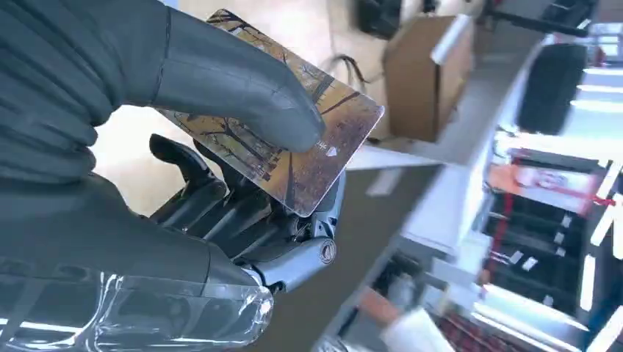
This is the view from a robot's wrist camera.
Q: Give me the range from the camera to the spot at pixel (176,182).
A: Around 37.5 centimeters
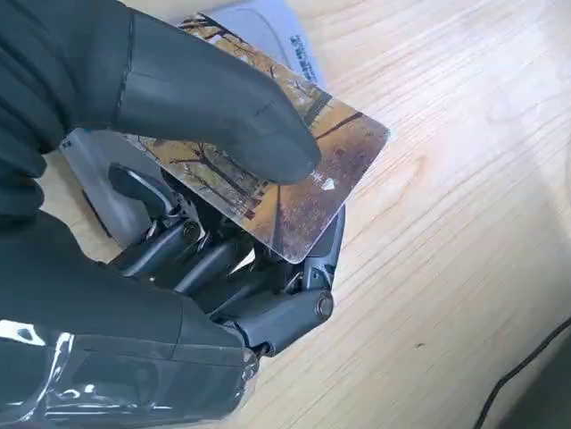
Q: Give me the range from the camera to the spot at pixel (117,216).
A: Around 17.2 centimeters
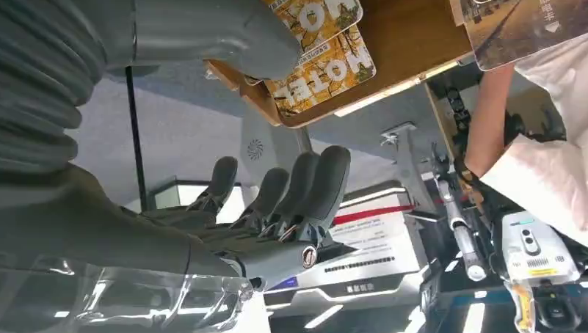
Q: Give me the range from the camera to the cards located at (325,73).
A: Around 15.7 centimeters
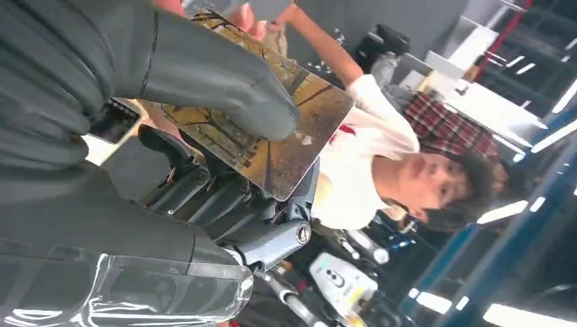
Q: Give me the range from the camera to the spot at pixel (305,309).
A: Around 182.6 centimeters
